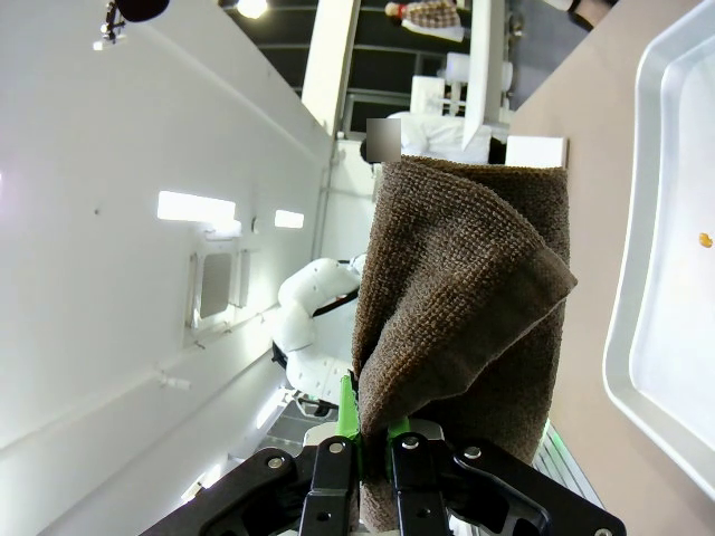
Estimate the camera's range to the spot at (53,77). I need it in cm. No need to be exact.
approximately 133 cm
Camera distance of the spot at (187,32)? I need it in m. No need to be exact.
approximately 2.24 m
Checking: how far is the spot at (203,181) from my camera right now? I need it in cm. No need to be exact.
approximately 283 cm
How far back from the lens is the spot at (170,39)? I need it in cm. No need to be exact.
approximately 209 cm
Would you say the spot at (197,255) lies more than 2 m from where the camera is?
yes
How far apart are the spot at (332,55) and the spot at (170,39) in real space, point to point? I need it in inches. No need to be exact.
approximately 141 in
